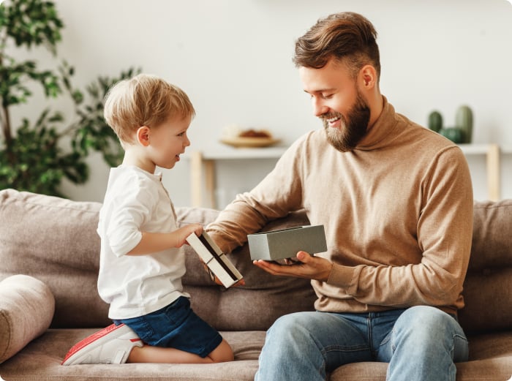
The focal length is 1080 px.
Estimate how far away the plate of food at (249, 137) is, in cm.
426.5
